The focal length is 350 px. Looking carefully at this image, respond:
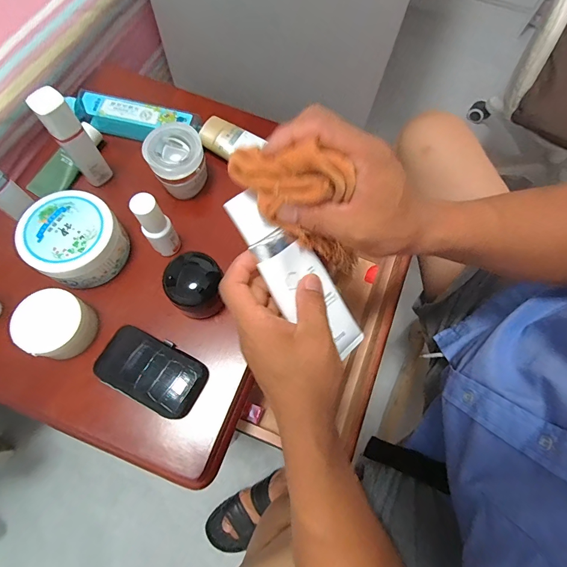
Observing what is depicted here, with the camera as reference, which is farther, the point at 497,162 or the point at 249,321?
the point at 497,162

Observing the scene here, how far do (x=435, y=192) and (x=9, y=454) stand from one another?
98.6 cm

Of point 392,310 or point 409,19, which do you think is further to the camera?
point 409,19

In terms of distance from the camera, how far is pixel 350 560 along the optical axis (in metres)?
0.256

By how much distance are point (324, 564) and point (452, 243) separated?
0.262 m

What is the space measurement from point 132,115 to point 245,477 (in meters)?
0.737

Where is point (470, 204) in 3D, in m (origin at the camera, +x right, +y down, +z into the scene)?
(0.153, -0.065, 0.286)

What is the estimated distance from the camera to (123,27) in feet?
1.832

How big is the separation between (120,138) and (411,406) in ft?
2.512

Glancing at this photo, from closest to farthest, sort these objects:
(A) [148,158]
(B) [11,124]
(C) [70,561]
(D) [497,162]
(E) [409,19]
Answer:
1. (A) [148,158]
2. (B) [11,124]
3. (C) [70,561]
4. (D) [497,162]
5. (E) [409,19]

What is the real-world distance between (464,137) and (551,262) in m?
0.276

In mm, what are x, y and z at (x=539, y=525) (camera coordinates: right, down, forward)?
(171, 162, 234)

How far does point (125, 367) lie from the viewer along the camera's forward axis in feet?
1.162

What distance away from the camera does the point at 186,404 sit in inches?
13.90

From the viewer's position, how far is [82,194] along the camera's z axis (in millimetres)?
380

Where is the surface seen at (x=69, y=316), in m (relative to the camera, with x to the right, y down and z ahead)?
(-0.217, 0.033, 0.354)

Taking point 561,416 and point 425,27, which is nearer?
point 561,416

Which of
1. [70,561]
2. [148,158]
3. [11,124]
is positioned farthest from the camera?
[70,561]

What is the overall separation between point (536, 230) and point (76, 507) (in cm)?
94.9

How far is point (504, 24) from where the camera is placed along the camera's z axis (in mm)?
1277

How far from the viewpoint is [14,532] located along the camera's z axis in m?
0.713

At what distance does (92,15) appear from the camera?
20.37 inches

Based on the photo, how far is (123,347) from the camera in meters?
0.364
